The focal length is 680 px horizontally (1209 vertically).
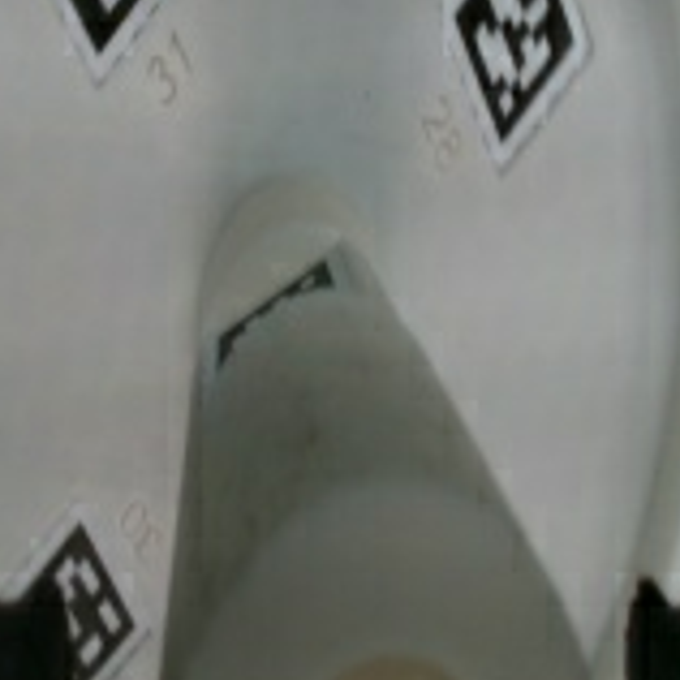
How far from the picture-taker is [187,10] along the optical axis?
5.48 inches

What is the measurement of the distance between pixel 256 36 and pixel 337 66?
0.059 feet

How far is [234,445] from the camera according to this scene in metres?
0.075

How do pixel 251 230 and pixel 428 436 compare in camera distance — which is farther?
pixel 251 230

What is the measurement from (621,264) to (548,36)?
3.7cm

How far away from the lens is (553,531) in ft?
0.576

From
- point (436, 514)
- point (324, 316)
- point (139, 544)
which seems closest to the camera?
point (436, 514)

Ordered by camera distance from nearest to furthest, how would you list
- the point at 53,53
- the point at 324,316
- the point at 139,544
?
1. the point at 324,316
2. the point at 53,53
3. the point at 139,544

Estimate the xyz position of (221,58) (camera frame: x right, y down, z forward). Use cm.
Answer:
(-2.5, -3.4, 14.2)

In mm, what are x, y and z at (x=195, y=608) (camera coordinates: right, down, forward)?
(-13, 14, 61)

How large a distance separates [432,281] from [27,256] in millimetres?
90

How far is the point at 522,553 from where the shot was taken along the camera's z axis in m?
0.061

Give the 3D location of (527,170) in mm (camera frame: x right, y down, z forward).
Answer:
(43, -22, 158)

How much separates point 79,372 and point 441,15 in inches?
3.59

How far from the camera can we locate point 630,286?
0.167m

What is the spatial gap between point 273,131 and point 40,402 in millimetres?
61

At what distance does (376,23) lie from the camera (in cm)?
14.6

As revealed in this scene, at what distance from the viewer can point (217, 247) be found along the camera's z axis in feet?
0.486

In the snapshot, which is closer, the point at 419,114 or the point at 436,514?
the point at 436,514

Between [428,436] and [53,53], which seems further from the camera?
[53,53]

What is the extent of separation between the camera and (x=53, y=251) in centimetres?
14.3

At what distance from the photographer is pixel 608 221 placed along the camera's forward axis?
0.163m

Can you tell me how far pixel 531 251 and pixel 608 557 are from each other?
5.2cm
